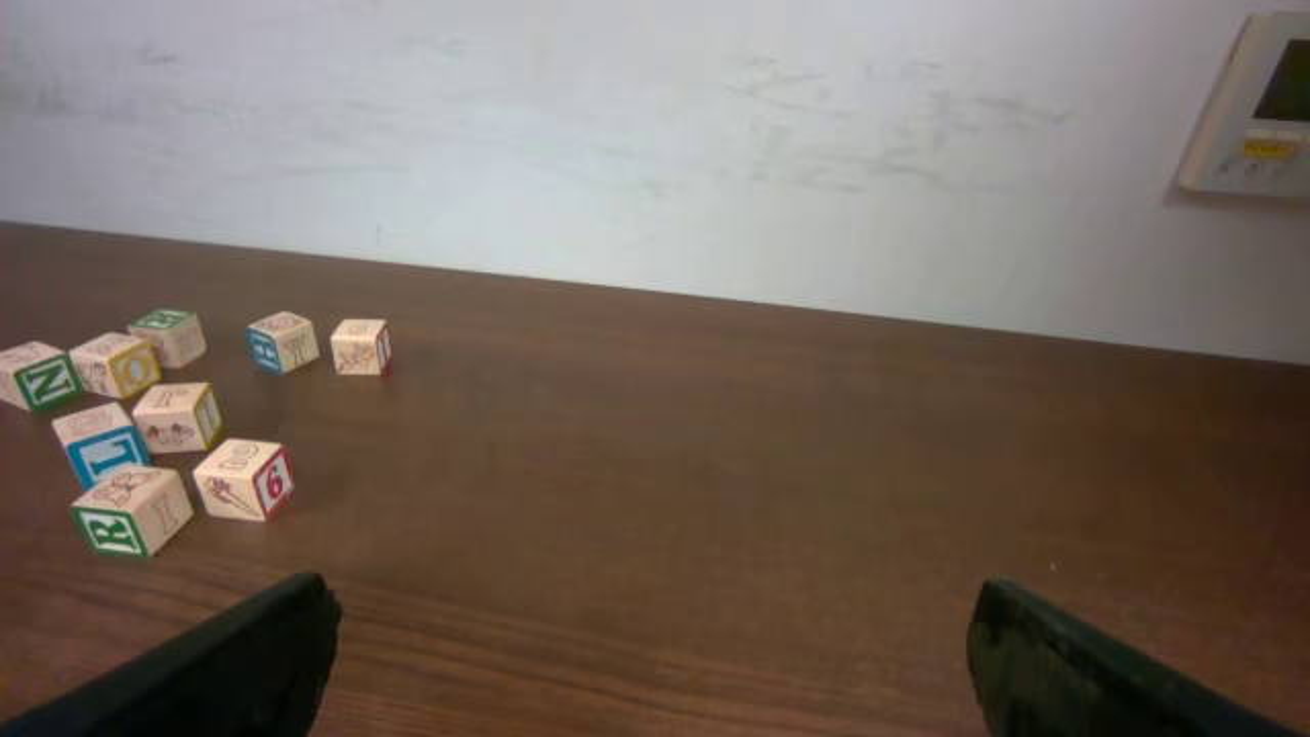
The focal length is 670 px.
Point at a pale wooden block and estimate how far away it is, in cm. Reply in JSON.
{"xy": [134, 510], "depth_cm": 30.0}
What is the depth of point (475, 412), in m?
0.44
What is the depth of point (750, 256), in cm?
60.2
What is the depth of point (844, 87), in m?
0.52
